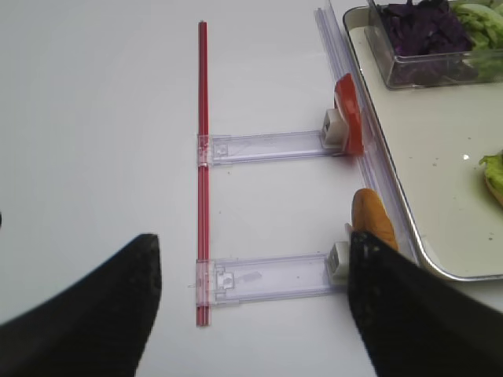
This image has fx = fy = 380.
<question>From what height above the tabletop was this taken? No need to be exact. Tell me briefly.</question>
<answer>The camera is 33 centimeters above the tabletop.</answer>
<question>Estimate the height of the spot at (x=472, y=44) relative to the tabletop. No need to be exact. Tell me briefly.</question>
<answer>Measured up from the tabletop, the spot at (x=472, y=44) is at 3 centimeters.</answer>
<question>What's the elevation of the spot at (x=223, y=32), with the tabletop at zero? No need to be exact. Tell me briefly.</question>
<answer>The spot at (x=223, y=32) is 0 centimeters above the tabletop.</answer>
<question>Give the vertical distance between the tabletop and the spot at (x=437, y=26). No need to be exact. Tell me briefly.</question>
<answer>The spot at (x=437, y=26) is 4 centimeters above the tabletop.</answer>
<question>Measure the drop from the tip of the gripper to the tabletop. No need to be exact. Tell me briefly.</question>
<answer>The tool tip's height over the tabletop is 21 centimeters.</answer>
